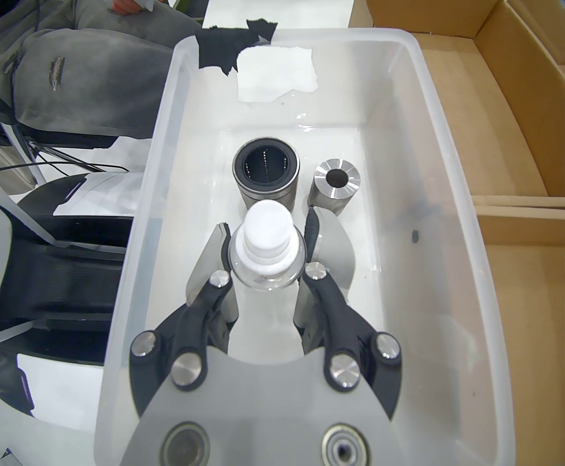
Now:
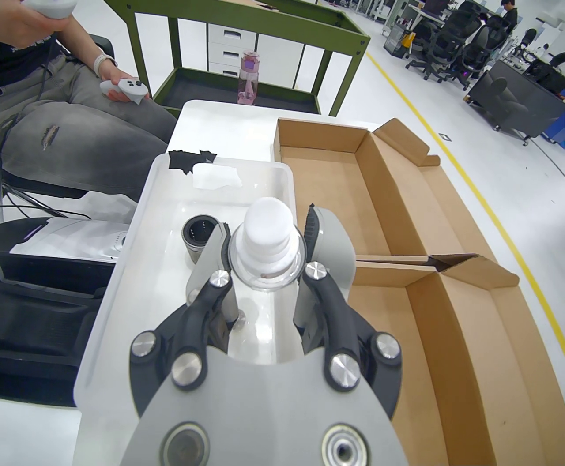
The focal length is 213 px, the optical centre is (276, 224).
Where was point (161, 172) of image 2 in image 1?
[188, 76]
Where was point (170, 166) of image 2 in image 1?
[201, 62]
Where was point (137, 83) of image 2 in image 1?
out of view
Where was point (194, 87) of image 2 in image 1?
out of view
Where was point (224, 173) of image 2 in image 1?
[289, 64]
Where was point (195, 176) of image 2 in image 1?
[241, 78]
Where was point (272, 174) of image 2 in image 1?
[371, 61]
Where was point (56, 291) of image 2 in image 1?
[111, 248]
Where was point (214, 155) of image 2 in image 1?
[273, 26]
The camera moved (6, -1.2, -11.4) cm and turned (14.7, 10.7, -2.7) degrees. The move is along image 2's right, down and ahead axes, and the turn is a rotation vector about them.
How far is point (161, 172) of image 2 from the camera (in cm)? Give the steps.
Match in image 1: (188, 76)
Lens distortion: too large to triangulate
Depth ≈ 30.6 cm
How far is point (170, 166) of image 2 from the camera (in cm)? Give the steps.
Match in image 1: (201, 62)
Lens distortion: too large to triangulate
Depth ≈ 31.2 cm
